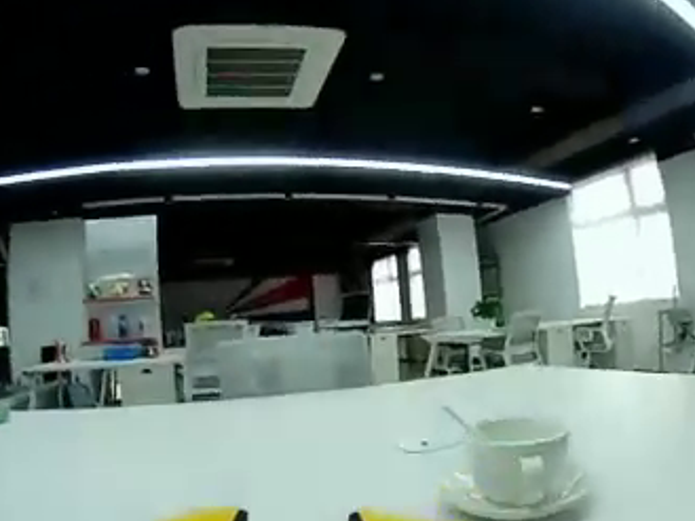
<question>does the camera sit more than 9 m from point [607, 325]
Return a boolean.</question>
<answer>False</answer>
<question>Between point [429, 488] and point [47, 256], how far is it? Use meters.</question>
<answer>5.56</answer>
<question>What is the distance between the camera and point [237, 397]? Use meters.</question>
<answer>1.13</answer>
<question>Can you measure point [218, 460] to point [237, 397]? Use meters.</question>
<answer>0.63</answer>
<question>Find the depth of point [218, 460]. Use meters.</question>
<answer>0.53</answer>
